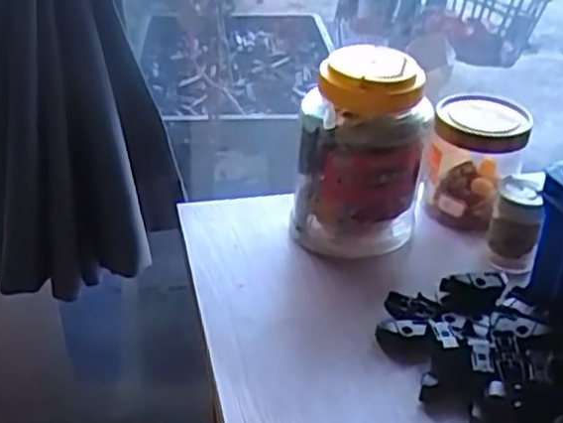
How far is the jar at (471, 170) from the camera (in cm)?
69.8
